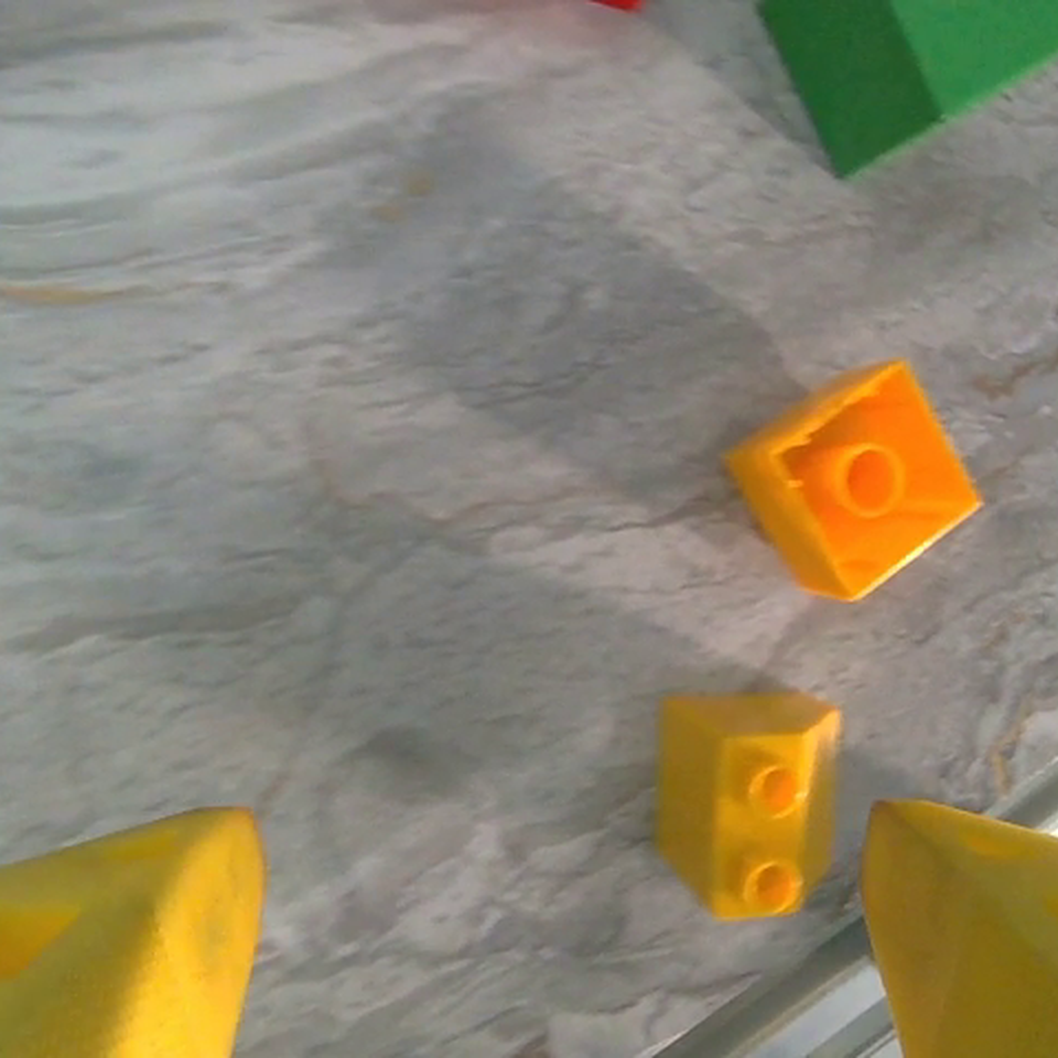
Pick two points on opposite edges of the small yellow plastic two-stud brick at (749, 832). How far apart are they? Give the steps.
True span: about 4.0 cm
Endpoints: (749, 695), (749, 920)
Span in pixels = 920 - 695 = 225 px
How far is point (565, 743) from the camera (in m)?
0.166
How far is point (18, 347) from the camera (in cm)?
14.2
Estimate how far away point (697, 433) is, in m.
0.169
